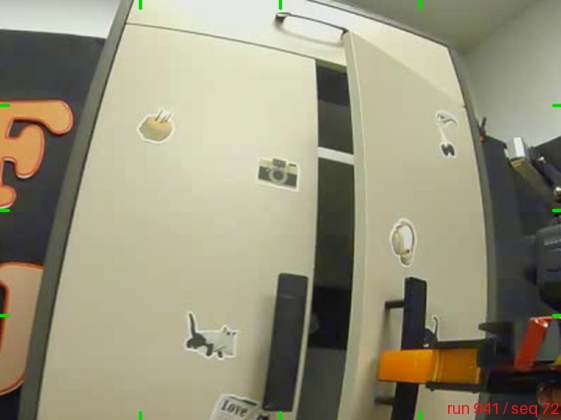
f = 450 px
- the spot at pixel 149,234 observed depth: 0.417 metres
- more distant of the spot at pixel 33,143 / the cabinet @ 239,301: the spot at pixel 33,143
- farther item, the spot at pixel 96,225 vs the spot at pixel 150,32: the spot at pixel 150,32
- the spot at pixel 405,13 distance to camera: 2.475 metres
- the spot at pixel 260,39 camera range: 0.573 metres
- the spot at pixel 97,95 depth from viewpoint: 0.453 metres
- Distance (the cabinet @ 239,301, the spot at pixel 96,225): 0.165 metres
